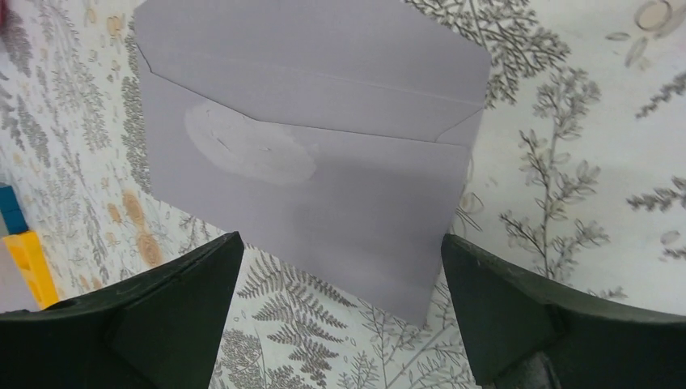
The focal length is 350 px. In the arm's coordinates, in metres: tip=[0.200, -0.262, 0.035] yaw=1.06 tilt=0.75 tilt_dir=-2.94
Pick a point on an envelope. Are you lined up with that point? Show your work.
Envelope: pixel (313, 96)
Going straight down, the gripper lands at: (368, 221)
Offset right in the image ≈ -0.029 m
Offset up in the image ≈ 0.058 m
Image right, in the arm's axes = (cos(yaw), sin(yaw)) = (cos(1.06), sin(1.06)) = (0.489, 0.872)
Image up, in the arm's axes = (-sin(yaw), cos(yaw)) = (-0.872, 0.489)
Move = offset right * image right + offset up * image up = -0.029 * (0.489, 0.872) + 0.058 * (-0.872, 0.489) = (-0.065, 0.003) m
New position = tip + move = (0.200, -0.262) + (-0.065, 0.003) = (0.135, -0.259) m
Length of the move = sqrt((-0.065)^2 + 0.003^2) = 0.065 m
Lined up (within 0.02 m)? 0.065 >= 0.02, so no
